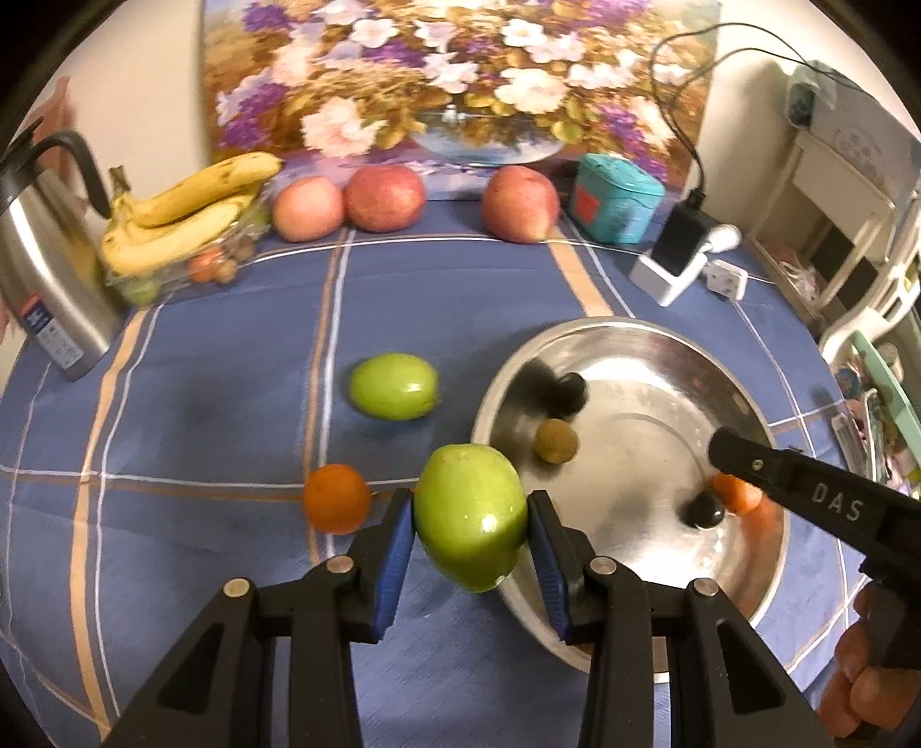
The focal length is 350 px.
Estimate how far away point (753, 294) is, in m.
0.34
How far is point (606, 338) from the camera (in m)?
0.23
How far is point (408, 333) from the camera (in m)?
0.24
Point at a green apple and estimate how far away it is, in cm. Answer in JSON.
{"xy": [469, 518], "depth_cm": 9.7}
